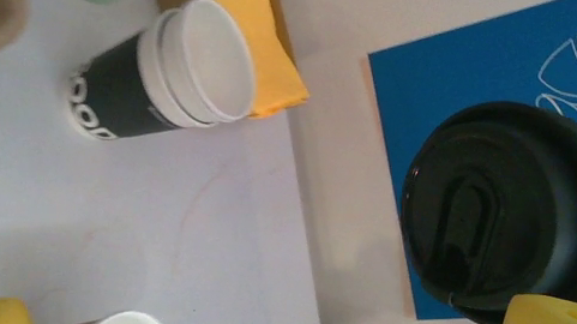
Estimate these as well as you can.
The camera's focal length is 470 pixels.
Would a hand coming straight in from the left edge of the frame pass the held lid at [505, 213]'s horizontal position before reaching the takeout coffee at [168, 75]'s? No.
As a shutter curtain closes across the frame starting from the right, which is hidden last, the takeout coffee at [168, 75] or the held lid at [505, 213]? The takeout coffee.
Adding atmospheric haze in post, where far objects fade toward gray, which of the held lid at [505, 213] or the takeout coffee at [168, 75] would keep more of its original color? The held lid.
